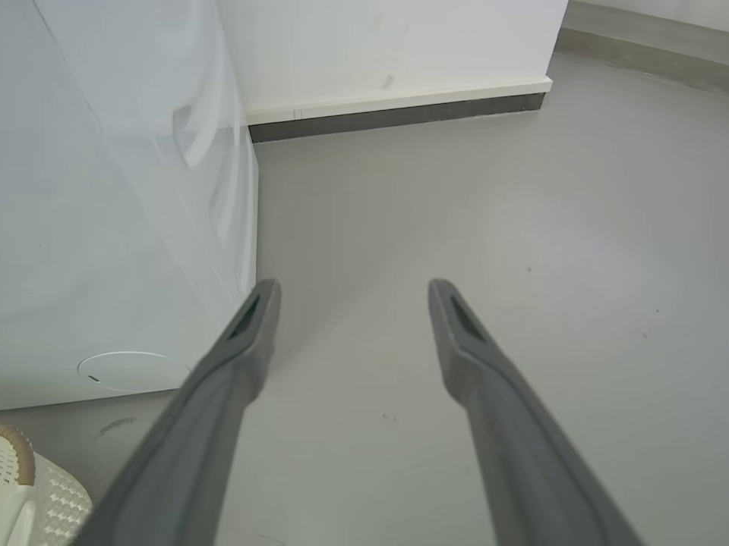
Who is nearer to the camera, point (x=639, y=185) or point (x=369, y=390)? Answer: point (x=369, y=390)
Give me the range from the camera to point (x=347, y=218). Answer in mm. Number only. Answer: 703
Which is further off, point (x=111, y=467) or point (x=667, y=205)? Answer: point (x=667, y=205)
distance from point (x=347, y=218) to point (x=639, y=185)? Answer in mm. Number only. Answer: 577
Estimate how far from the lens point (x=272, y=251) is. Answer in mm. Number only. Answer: 656
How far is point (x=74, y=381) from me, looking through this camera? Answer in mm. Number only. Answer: 406
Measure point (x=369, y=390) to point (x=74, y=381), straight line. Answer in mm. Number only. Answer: 348
